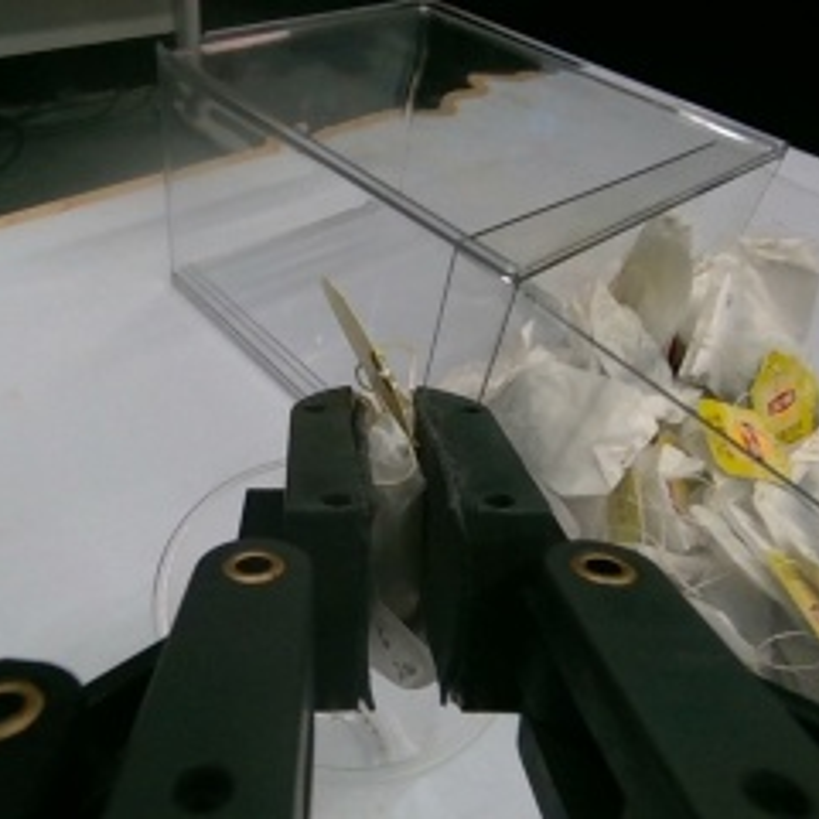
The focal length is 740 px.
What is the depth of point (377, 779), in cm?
20.7
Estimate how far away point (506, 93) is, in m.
0.349
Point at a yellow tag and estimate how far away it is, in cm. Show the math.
Pixel: (755, 448)
Opposite edges: (714, 400), (765, 481)
Size in the image = sqrt((765 - 714)^2 + (481 - 400)^2) = 96 px
Actual size: about 3.0 cm
Distance = focal length * actual size / size in the image = 740 * 3.0 / 96 = 23.1 cm
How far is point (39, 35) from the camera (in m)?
1.613
